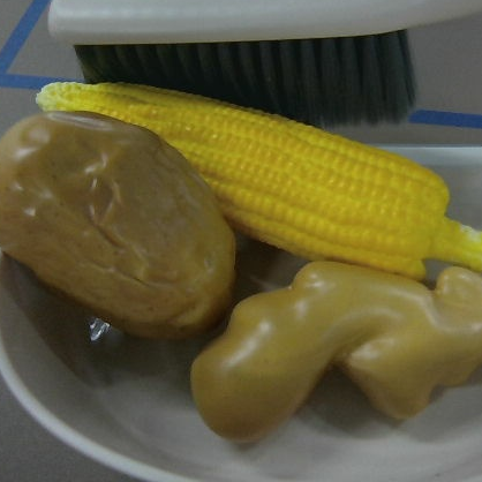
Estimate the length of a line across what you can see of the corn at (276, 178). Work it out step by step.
Physical span ≈ 4.5 cm
Edge pixels: (256, 238), (295, 122)
Apparent span = √((295 - 256)² + (238 - 122)²) = 122 px
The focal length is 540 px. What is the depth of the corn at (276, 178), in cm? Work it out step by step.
Distance from the camera = focal length × physical span / apparent span = 540 × 4.5 / 122 = 19.9 cm
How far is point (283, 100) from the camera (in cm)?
21.7
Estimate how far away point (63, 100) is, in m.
0.21
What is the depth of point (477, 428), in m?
0.19
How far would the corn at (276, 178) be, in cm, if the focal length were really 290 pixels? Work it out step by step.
Distance from the camera = focal length × physical span / apparent span = 290 × 4.5 / 122 = 10.7 cm
